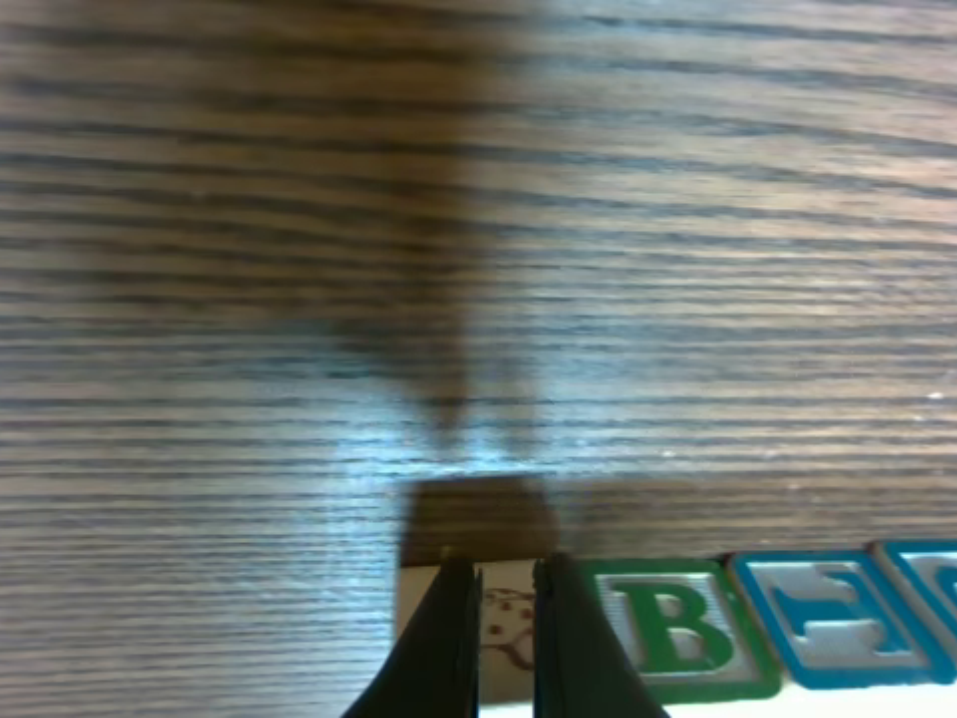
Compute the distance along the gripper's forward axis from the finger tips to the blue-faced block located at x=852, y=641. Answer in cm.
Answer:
0.7 cm
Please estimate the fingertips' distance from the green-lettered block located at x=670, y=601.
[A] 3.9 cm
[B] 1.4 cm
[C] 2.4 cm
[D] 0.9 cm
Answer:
[A]
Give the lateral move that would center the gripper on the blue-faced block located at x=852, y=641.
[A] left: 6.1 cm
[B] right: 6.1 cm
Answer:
[B]
